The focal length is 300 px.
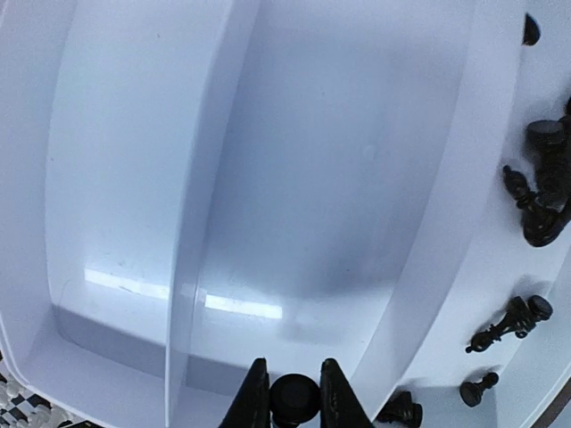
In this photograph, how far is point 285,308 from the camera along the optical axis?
0.11m

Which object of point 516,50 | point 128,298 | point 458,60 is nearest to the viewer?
point 516,50

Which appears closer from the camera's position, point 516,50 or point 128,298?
point 516,50

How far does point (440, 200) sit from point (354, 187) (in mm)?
32

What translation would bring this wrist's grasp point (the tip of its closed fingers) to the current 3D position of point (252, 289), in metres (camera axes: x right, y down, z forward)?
(-0.016, -0.025, 0.020)

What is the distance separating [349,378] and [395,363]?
38 mm

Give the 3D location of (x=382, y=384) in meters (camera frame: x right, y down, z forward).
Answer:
(0.036, 0.068, 0.102)

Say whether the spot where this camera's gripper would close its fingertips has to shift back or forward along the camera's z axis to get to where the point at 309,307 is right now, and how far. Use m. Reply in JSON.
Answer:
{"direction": "forward", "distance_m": 0.022}

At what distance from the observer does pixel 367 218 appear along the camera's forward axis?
0.10m

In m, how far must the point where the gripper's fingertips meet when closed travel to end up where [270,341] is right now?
0.03

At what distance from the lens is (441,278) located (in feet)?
0.29

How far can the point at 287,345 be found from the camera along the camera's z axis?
12.0cm

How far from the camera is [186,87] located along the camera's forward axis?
0.09m

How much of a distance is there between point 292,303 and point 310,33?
0.321 feet

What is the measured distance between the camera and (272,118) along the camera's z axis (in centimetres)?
9.5

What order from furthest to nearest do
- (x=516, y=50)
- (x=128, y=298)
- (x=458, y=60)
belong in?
(x=128, y=298), (x=458, y=60), (x=516, y=50)

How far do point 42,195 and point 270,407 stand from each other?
0.400 ft

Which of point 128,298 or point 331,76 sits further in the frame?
point 128,298

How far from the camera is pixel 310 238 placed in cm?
10.6

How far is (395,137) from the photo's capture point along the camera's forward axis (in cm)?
9.7

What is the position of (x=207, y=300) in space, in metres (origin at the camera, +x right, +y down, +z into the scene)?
(-0.033, 0.035, 0.113)

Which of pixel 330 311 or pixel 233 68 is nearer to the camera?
pixel 233 68

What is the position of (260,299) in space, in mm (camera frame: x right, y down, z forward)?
(-11, 34, 113)

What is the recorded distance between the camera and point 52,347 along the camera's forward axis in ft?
0.35

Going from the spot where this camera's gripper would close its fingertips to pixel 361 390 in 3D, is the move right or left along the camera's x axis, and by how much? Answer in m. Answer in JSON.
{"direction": "right", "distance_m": 0.030}

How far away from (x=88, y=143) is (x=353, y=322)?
0.13 meters

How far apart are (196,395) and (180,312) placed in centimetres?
4.7
